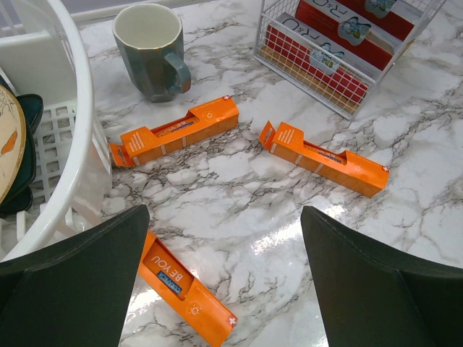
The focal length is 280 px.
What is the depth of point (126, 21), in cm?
35.1
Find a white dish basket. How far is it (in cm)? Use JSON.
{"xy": [44, 61], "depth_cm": 35.1}
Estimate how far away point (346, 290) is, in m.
0.09
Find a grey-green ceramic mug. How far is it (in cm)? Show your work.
Location: (147, 29)
Edge pixels: (124, 63), (182, 40)
Apparent span = sqrt((182 - 124)^2 + (63 - 40)^2) = 62 px
Actual span ≈ 7.9 cm
Distance = focal length * actual span / apparent span = 280 * 7.9 / 62 = 35.7 cm
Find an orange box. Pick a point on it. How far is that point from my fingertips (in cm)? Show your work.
Where the fingertips would meet: at (221, 212), depth ≈ 14.9 cm
Orange box: at (348, 169), depth ≈ 36.9 cm
Ahead = object depth - fingertip depth = 36.9 - 14.9 = 22.0 cm
Right of the fingertips ≈ 15.7 cm
Down from the fingertips ≈ -2.8 cm
Straight-line distance = sqrt(ahead^2 + right^2 + down^2) = sqrt(22.0^2 + 15.7^2 + (-2.8)^2) = 27.2 cm
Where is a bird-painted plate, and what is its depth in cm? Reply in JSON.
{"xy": [11, 116], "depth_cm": 30.8}
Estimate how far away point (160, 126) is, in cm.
39.2
